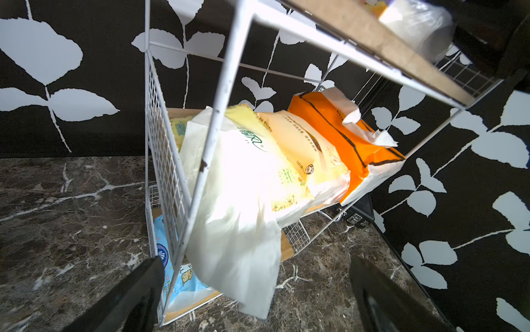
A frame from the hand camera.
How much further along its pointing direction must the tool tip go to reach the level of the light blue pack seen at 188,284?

12cm in the pointing direction.

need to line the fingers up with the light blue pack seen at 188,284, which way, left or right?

Easy: left.

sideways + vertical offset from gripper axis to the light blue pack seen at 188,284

It's 11cm to the left and 21cm down in the gripper's frame.

